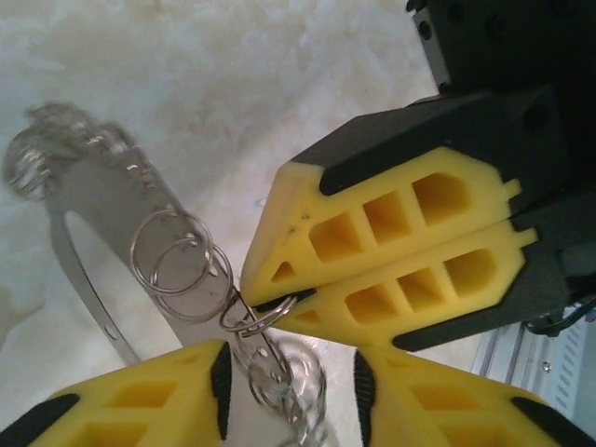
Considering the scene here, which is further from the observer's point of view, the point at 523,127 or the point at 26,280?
the point at 26,280

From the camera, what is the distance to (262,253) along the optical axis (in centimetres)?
8.7

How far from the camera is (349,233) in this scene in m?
0.082

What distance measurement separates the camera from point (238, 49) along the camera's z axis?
0.272 metres

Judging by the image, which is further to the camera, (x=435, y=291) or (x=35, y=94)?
(x=35, y=94)

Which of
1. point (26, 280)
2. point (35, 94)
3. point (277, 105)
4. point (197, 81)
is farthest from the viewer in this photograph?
point (277, 105)

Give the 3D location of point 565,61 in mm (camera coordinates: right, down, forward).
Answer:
(52, -31, 69)

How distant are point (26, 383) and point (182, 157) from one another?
142mm

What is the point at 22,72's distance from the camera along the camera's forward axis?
20.1cm

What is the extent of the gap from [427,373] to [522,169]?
0.045m

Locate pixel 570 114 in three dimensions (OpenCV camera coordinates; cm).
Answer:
(5.6, -2.3, 7.2)

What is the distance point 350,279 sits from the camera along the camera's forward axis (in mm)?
84

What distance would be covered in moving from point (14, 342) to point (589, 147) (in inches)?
8.81

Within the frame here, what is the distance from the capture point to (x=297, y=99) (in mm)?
285

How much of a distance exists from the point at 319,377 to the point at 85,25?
0.864ft

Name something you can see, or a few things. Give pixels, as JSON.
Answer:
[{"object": "keyring", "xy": [179, 264]}]

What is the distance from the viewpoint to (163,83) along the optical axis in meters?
0.237

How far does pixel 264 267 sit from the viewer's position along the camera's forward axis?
0.280ft
